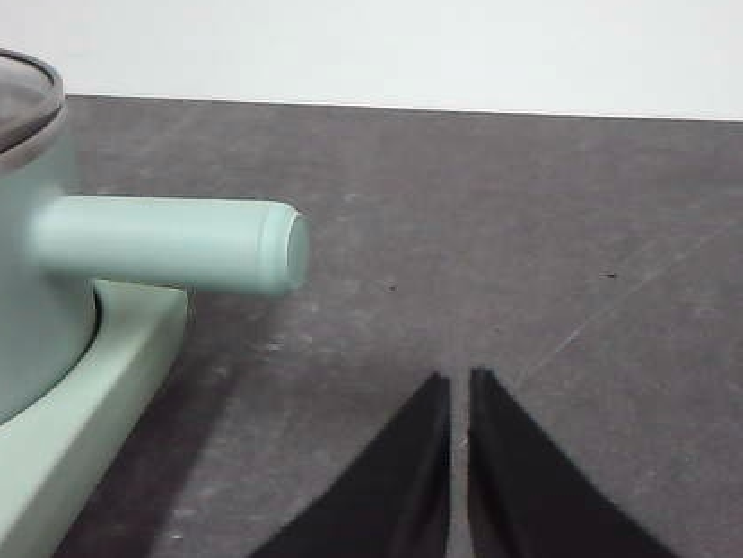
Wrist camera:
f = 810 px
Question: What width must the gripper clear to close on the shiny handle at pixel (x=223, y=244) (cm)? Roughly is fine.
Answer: Measured across, the shiny handle at pixel (x=223, y=244) comes to 3 centimetres.

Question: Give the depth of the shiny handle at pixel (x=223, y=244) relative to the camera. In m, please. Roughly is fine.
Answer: The shiny handle at pixel (x=223, y=244) appears at a camera distance of 0.25 metres.

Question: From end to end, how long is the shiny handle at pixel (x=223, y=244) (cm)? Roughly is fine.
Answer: The span of the shiny handle at pixel (x=223, y=244) along its longest direction is 9 centimetres.

